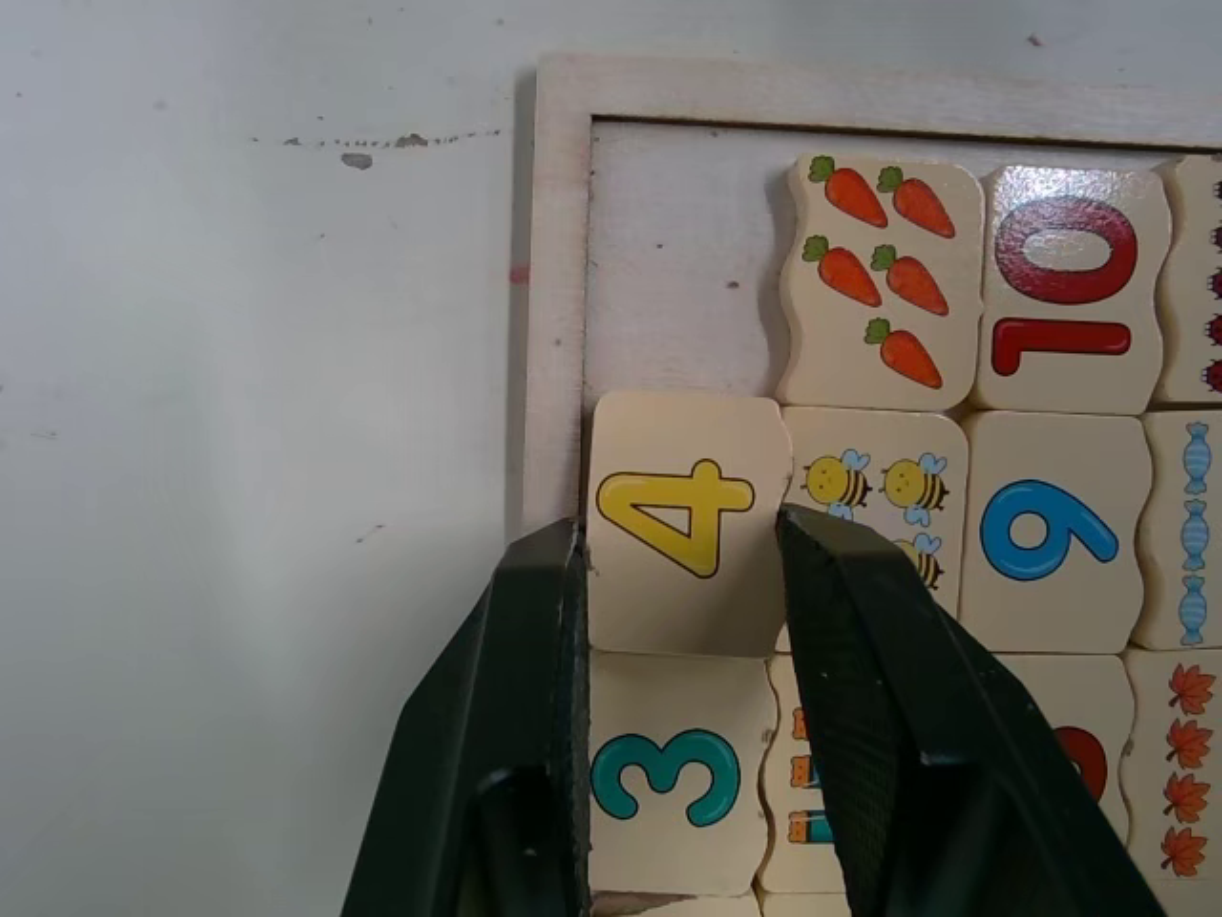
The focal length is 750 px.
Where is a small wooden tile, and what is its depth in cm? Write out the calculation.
Position in the image: (1058, 482)
Opposite edges: (1051, 651), (1058, 414)
Apparent span = sqrt((1058 - 1051)^2 + (651 - 414)^2) = 237 px
Physical span ≈ 3.5 cm
Distance = focal length * physical span / apparent span = 750 * 3.5 / 237 = 11.1 cm
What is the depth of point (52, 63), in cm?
10.3
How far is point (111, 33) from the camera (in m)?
0.103
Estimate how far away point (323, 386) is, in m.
0.107
